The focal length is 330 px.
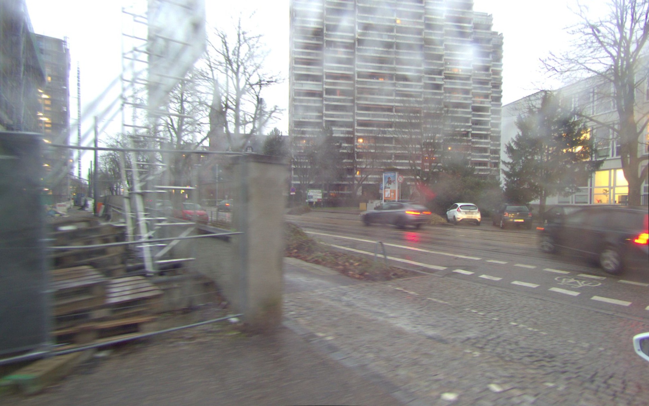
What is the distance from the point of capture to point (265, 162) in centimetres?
6423

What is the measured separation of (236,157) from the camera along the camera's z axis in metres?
15.6

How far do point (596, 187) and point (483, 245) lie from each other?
2508 cm

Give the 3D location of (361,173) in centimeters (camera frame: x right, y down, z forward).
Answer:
(628, -546, 5985)

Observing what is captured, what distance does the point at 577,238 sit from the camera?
8.85m

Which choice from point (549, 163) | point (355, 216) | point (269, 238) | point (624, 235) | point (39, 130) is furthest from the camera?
point (39, 130)

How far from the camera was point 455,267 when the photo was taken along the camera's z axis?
840 cm

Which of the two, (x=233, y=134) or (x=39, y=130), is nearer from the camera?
(x=233, y=134)

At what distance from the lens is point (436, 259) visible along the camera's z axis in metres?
9.47

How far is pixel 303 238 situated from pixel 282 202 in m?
46.9

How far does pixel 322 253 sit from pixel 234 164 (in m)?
7.98

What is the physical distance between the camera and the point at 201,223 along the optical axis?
5.88 meters

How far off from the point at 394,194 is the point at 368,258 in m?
21.1

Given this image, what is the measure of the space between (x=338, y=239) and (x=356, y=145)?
122ft

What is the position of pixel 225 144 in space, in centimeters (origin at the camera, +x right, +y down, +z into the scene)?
(-466, -271, 1538)

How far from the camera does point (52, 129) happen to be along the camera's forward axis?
5900cm

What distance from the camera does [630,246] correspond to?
23.1 feet

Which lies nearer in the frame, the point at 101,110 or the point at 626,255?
the point at 101,110

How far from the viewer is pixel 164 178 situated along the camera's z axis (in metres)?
6.44

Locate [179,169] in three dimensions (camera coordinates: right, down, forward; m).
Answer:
(-11.77, -2.77, 26.67)

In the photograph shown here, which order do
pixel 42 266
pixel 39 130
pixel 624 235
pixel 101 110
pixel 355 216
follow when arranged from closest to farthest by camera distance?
1. pixel 42 266
2. pixel 101 110
3. pixel 624 235
4. pixel 355 216
5. pixel 39 130

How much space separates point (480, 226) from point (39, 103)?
68007 millimetres
